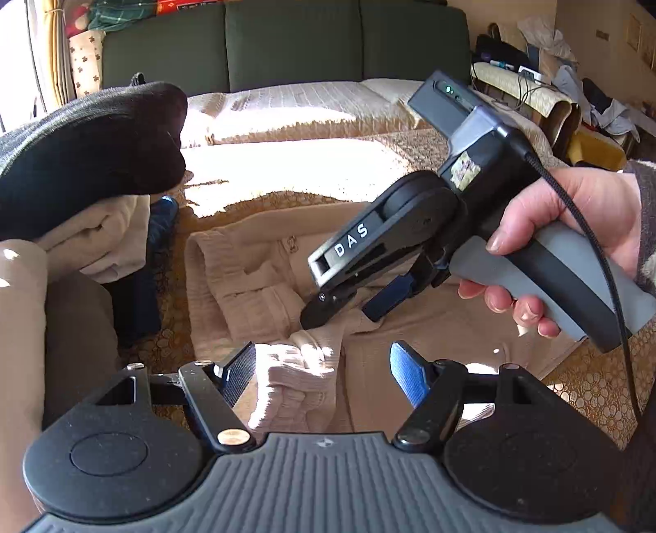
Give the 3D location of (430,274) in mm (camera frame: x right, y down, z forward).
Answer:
(74, 1, 207)

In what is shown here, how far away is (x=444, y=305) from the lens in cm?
26.9

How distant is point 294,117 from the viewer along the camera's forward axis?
807mm

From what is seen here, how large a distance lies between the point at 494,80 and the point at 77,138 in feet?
5.319

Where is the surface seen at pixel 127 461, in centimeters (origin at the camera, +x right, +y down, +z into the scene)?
(-4.0, 3.8, 4.4)

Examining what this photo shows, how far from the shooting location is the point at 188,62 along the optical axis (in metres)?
1.025

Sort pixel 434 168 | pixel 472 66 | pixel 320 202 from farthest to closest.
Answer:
1. pixel 472 66
2. pixel 434 168
3. pixel 320 202

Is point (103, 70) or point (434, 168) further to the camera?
point (103, 70)

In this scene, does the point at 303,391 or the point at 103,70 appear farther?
the point at 103,70

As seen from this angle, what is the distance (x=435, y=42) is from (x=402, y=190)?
158.7cm

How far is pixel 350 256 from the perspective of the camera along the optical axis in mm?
151

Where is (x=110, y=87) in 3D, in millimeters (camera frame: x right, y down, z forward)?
(-1001, -873, 969)

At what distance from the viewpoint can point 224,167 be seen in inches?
19.03

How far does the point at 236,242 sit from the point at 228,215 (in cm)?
12.7

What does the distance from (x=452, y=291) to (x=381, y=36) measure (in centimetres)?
140.0

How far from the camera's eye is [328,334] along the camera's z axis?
0.680ft

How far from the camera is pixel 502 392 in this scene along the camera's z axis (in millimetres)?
73

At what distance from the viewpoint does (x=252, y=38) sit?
3.343ft

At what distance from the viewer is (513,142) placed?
11.3 cm

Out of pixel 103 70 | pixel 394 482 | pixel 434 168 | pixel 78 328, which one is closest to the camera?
pixel 394 482

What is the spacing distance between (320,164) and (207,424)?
1.536ft

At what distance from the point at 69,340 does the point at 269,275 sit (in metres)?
0.168

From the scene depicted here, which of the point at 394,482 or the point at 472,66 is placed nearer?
the point at 394,482
